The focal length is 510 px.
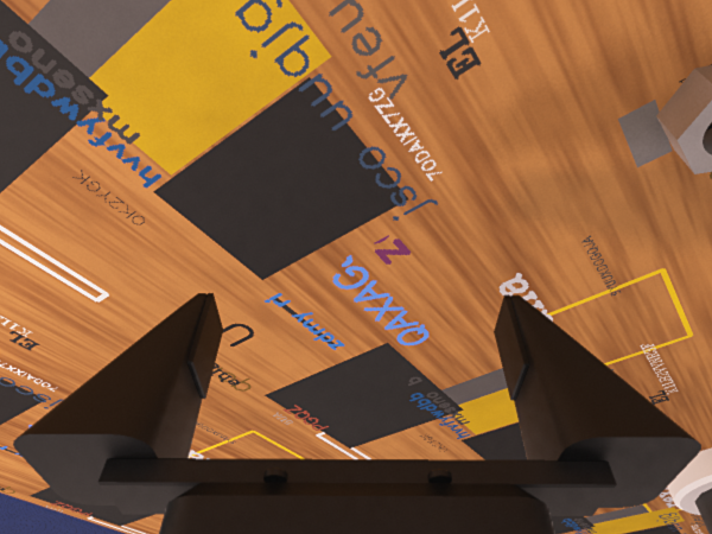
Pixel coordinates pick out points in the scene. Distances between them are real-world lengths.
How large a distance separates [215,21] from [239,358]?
0.604ft

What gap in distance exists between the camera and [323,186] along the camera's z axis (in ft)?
0.67

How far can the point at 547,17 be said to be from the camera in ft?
0.52

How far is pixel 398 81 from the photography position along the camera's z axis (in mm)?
174

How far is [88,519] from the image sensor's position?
1.524 ft

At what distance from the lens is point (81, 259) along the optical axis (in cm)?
23.4

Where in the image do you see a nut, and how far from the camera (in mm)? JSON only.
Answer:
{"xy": [697, 114], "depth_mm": 165}

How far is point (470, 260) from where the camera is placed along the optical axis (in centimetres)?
23.4

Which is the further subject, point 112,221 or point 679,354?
point 679,354

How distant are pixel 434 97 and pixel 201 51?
8.0cm

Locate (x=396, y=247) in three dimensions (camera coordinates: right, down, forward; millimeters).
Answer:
(18, -9, 228)

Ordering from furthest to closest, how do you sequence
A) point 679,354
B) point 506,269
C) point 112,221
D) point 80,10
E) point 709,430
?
1. point 709,430
2. point 679,354
3. point 506,269
4. point 112,221
5. point 80,10

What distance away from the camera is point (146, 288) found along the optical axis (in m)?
0.25

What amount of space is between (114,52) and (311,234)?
9.9cm

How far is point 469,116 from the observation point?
0.601ft

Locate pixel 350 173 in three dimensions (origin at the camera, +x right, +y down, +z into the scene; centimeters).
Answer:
(-0.2, -3.7, 20.1)

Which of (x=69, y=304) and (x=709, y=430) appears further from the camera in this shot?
(x=709, y=430)

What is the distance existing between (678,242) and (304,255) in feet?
0.55
